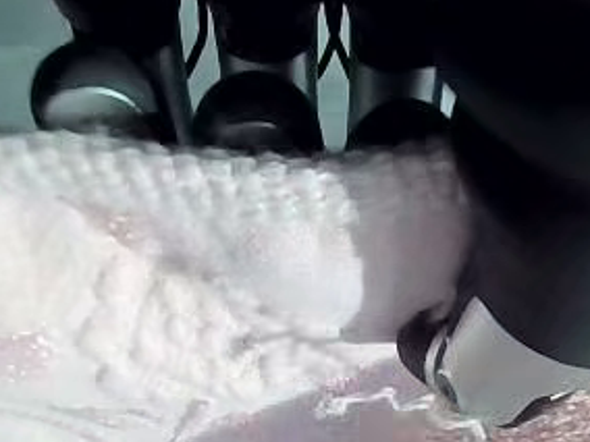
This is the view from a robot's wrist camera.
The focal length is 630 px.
Straight-line distance, point (x=71, y=237) to point (x=318, y=175), in cm? Leave out the unit.
4.3
Please give distance of point (x=246, y=372) from point (x=150, y=308). I need it in cm. Leave out the unit.
2.4
Range to point (x=167, y=162), in cm? Leave out the unit.
9.6
Estimate the camera's range to point (x=318, y=175). I need it in cm. Leave out the unit.
9.2
depth of point (x=441, y=301)
I need it in cm. Leave out the unit.
9.7
How much distance separates the camera from point (x=150, y=308), in cm? Leave out the unit.
11.3
